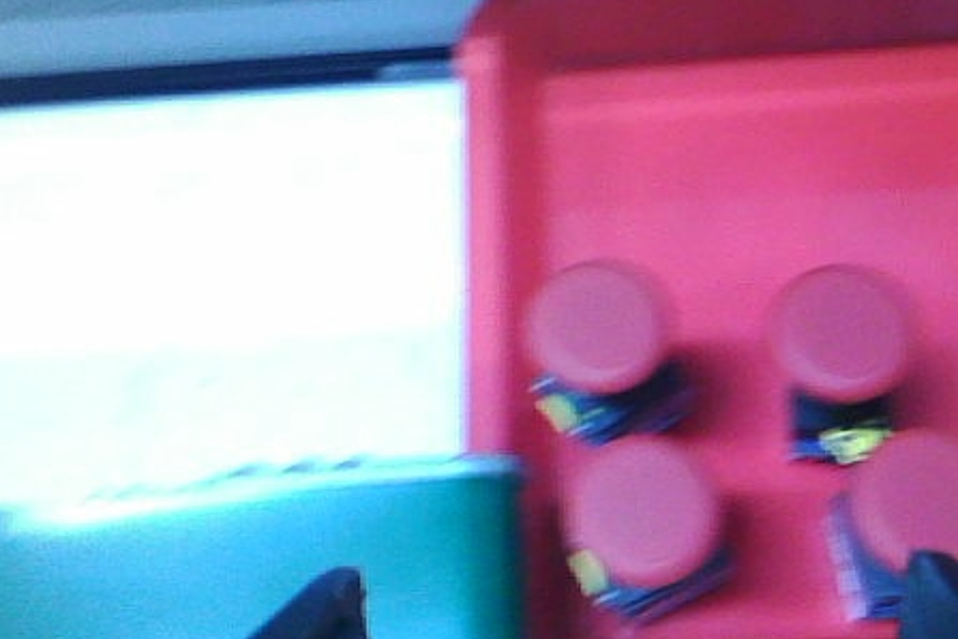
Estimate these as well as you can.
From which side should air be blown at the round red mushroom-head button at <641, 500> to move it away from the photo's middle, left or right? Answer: Left
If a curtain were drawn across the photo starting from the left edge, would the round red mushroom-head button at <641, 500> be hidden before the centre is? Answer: No
